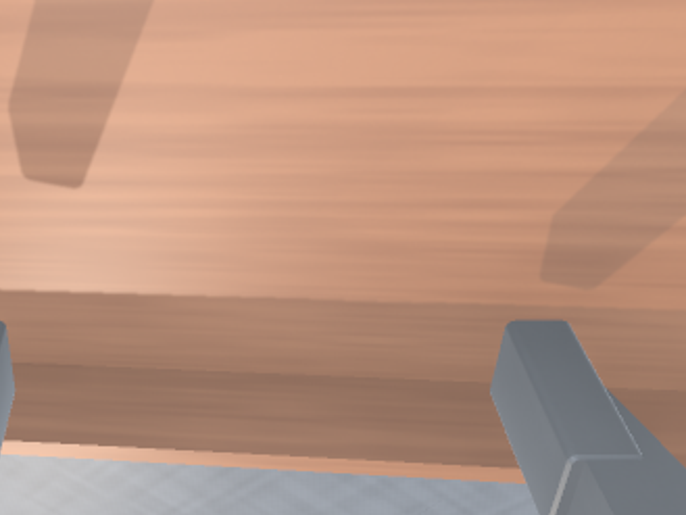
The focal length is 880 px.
The Euclidean distance from the tray @ x=228, y=21 to the point at x=245, y=380 measures 7.5 centimeters.
Looking through the camera, the tray @ x=228, y=21 is about 12.2 centimeters away.
The point at x=368, y=142 and the point at x=466, y=288 sit about 3.5 centimeters from each other.
The depth gap between the point at x=603, y=94 and the farther point at x=245, y=380 is 3.9 centimeters.
From where the picture was taken, the point at x=368, y=142 is about 13.6 centimeters away.
Ranking the point at x=201, y=503 and the point at x=466, y=288 by depth, the farther comes out as the point at x=201, y=503.
The z-distance from the camera to the point at x=180, y=357 is 16.9 centimeters.
